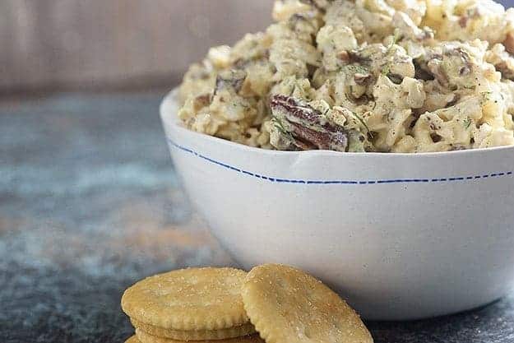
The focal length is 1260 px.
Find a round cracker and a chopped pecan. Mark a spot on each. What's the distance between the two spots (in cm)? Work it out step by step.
Round cracker: pixel (187, 298), depth: about 47.0 cm
Chopped pecan: pixel (307, 125), depth: about 47.0 cm
Offset across the image: about 7.9 cm
Depth offset = 47.0 - 47.0 = 0.0 cm
Distance = sqrt(offset across the image^2 + depth offset^2) = sqrt(7.9^2 + 0.0^2) = 7.9 cm
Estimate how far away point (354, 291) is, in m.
0.486
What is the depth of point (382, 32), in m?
0.511
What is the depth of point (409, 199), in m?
0.456
